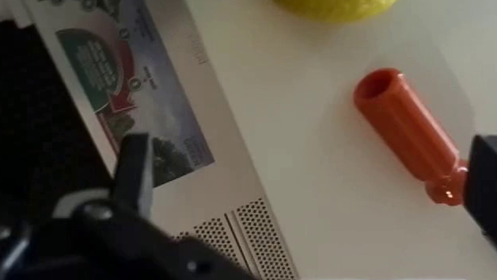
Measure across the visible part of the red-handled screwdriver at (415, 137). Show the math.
Real size ≈ 2.7 cm
Opposite edges: (394, 154), (437, 121)
Size in pixels = √((437 - 394)² + (154 - 121)²) = 54 px
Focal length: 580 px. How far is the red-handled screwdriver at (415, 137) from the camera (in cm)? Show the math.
Distance from the camera = focal length · real size / size in pixels = 580 · 2.7 / 54 = 29.0 cm
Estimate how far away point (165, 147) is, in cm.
49.9
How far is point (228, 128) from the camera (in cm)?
50.0
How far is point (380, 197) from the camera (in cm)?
33.3
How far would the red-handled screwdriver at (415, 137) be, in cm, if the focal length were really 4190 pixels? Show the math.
Distance from the camera = focal length · real size / size in pixels = 4190 · 2.7 / 54 = 209.5 cm
